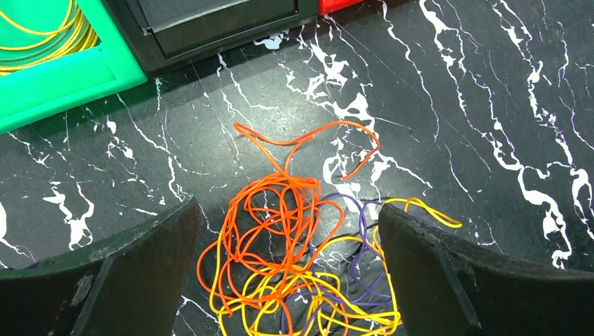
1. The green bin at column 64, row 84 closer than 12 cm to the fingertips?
no
